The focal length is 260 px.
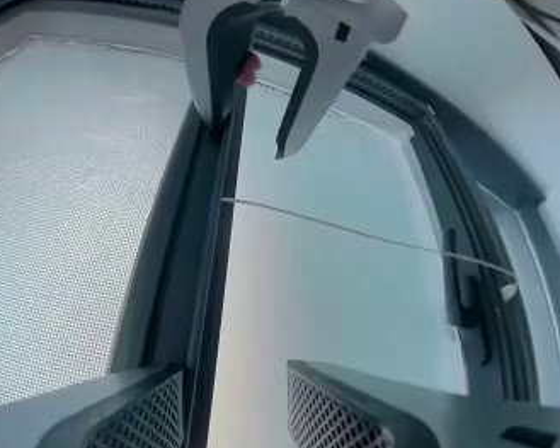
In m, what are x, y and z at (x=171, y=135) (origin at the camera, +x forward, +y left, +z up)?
(0.277, 0.124, 0.106)

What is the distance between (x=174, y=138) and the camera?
27.6 centimetres

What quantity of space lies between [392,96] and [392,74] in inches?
1.89

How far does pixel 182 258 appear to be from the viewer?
0.116m

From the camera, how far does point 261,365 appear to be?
0.186 m

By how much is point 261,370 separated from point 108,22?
529 millimetres

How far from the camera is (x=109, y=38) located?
32.4cm

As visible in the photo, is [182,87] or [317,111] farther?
[182,87]

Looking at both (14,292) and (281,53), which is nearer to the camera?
(14,292)

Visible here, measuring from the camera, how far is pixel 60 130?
0.711ft

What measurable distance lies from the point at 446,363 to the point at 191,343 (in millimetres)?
320

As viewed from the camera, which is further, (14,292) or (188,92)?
(188,92)

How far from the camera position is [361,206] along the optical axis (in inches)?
13.74

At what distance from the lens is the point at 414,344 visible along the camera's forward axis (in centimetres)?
26.4

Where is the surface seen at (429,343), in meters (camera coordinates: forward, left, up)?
(0.275, -0.183, -0.137)

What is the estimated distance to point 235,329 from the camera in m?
0.193

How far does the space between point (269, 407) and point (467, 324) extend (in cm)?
26.0

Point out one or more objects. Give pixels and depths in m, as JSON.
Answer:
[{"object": "bar", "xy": [208, 258], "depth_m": 0.120}]
